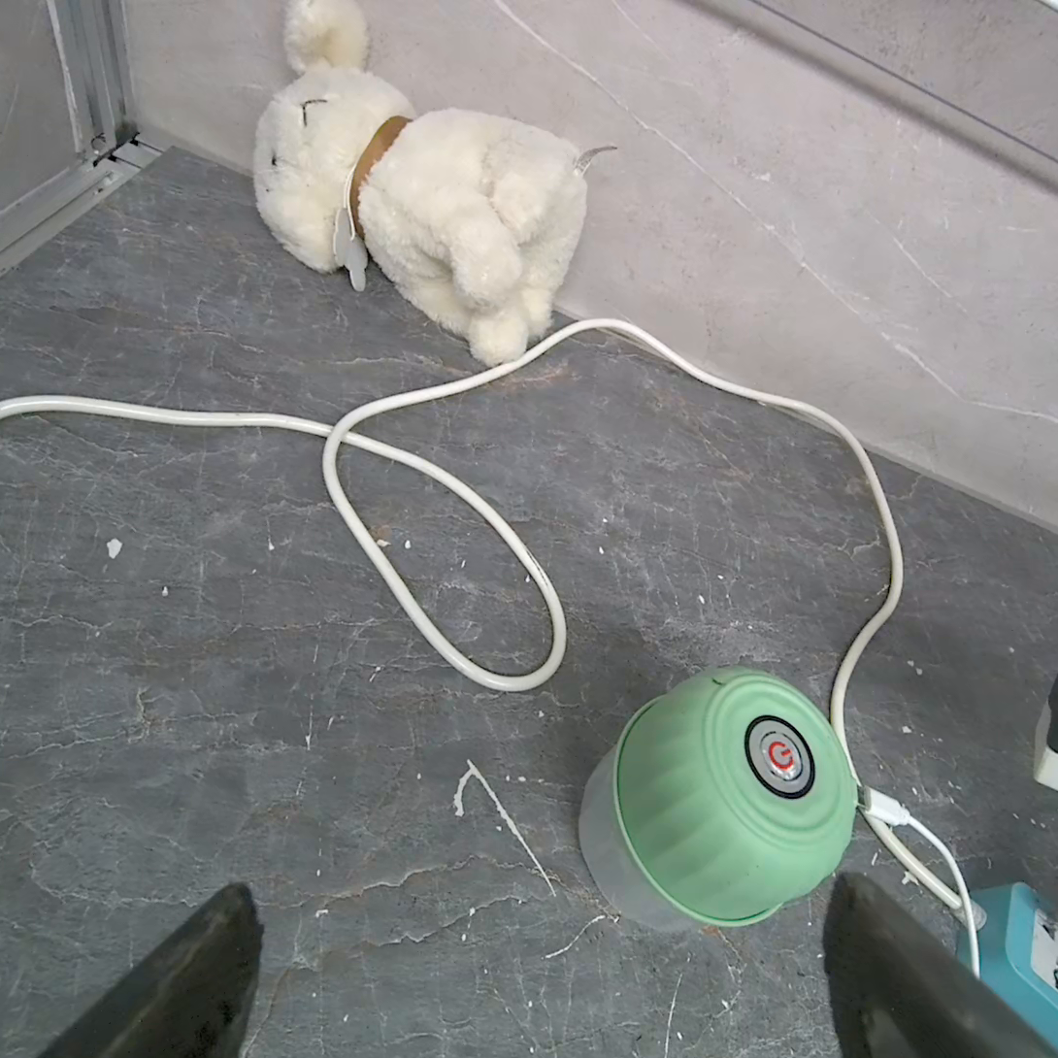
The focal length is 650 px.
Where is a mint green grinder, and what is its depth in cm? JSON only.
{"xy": [718, 807], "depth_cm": 22.8}
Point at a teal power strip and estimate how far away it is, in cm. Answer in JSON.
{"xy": [1042, 973], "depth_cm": 32.3}
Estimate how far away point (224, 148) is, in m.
0.54
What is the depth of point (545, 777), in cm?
32.9
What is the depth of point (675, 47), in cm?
44.6
